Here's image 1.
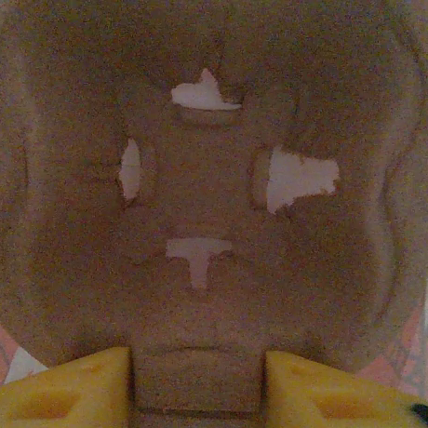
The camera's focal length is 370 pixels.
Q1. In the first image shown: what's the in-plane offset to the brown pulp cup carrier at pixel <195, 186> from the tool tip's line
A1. Left by 1 mm; up by 36 mm.

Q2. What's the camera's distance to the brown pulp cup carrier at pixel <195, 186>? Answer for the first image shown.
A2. Roughly 111 mm.

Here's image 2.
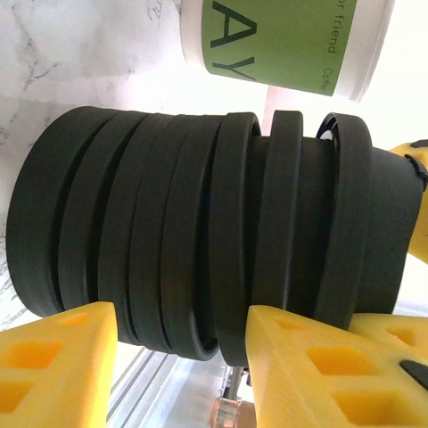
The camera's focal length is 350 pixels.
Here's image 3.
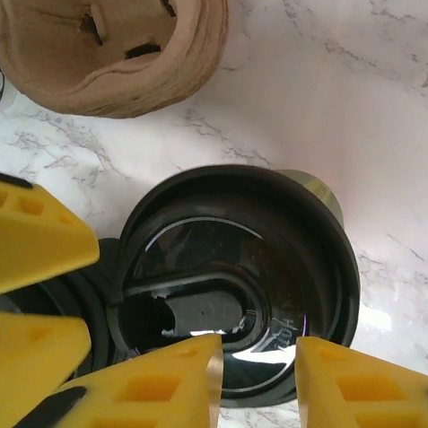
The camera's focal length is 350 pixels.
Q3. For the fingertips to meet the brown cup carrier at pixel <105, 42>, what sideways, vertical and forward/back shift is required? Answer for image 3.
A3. Left by 87 mm; up by 78 mm; forward by 146 mm.

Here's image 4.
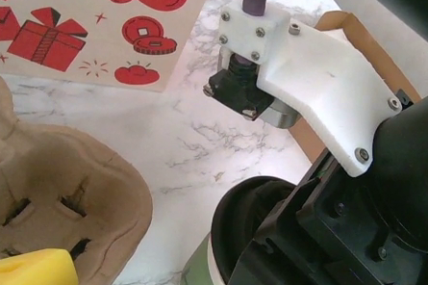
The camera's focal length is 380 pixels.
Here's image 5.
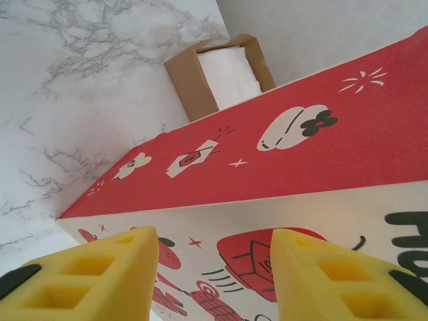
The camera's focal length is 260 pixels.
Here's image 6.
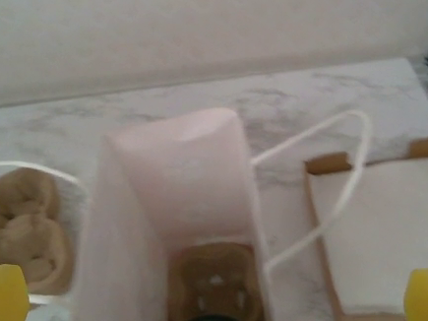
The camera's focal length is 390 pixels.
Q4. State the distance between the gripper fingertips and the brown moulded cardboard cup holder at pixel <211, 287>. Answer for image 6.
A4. Roughly 407 mm.

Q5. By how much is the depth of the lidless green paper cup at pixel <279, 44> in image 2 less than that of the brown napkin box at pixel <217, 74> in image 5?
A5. 223 mm.

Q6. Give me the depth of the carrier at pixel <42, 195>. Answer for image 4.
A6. Roughly 256 mm.

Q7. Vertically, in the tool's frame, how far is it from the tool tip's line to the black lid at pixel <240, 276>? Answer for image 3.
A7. Up by 11 mm.

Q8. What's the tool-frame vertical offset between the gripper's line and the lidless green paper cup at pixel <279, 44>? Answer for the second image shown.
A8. Up by 59 mm.

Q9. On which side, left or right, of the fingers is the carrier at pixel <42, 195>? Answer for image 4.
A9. Left.

